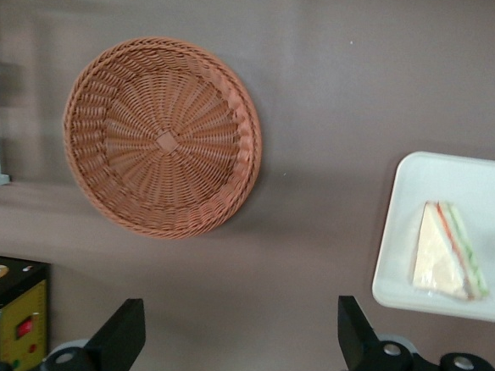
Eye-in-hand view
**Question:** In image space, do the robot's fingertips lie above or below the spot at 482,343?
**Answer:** above

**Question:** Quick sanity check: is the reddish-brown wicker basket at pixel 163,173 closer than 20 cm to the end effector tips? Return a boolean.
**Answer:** false

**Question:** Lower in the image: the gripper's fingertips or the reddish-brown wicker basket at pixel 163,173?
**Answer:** the gripper's fingertips

